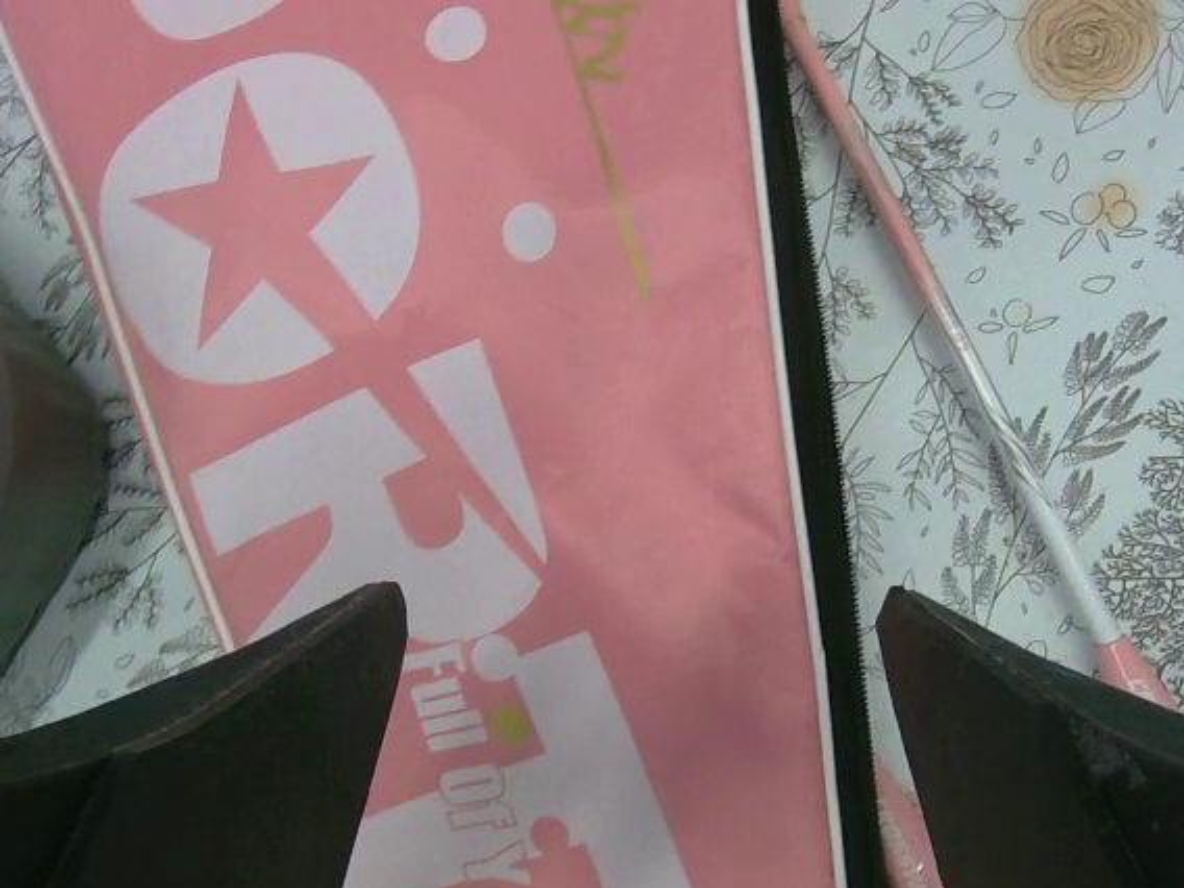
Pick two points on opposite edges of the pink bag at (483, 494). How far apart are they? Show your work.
Actual size ~ 19.3 cm
Edges: (185, 533), (834, 449)
Size in pixels = sqrt((834 - 185)**2 + (533 - 449)**2) = 654 px
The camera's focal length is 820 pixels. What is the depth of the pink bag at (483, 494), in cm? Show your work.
Distance from the camera = focal length * actual size / size in pixels = 820 * 19.3 / 654 = 24.2 cm
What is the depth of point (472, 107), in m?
0.229
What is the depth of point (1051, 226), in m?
0.236
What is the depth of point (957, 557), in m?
0.234
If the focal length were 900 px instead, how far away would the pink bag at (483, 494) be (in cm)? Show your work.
Distance from the camera = focal length * actual size / size in pixels = 900 * 19.3 / 654 = 26.6 cm
